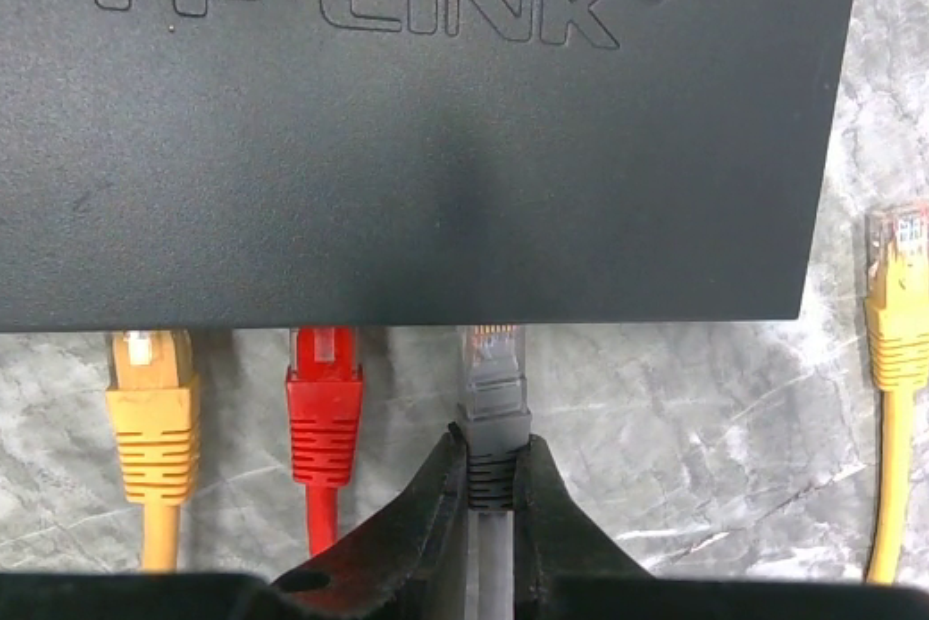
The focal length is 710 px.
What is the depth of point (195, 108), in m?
0.097
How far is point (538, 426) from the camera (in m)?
0.155
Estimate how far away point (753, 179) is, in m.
0.120
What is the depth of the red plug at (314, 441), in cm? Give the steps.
Real span ≈ 1.2 cm
Opposite edges: (290, 441), (356, 441)
Span in the image = 356 − 290 = 66 px
Depth = focal length × real span ÷ span in the image = 710 × 1.2 ÷ 66 = 12.9 cm
